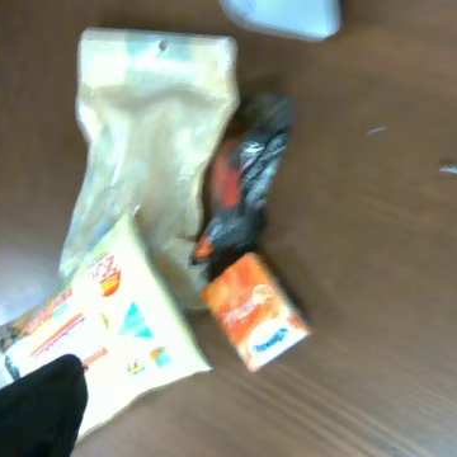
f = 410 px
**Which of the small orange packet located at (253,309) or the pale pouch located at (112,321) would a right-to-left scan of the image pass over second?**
the pale pouch

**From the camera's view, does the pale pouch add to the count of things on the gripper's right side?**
no

